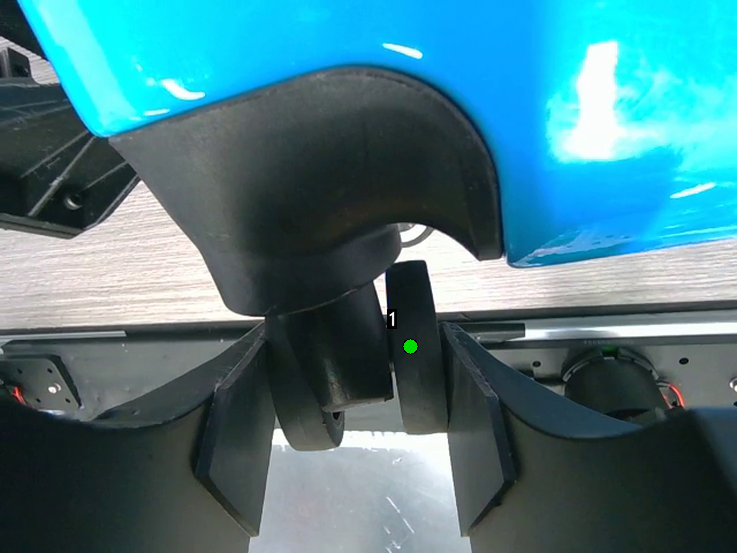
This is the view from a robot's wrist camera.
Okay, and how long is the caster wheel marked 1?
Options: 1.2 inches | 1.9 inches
1.9 inches
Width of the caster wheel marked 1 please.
0.5 inches
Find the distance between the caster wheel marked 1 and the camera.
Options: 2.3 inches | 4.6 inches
4.6 inches
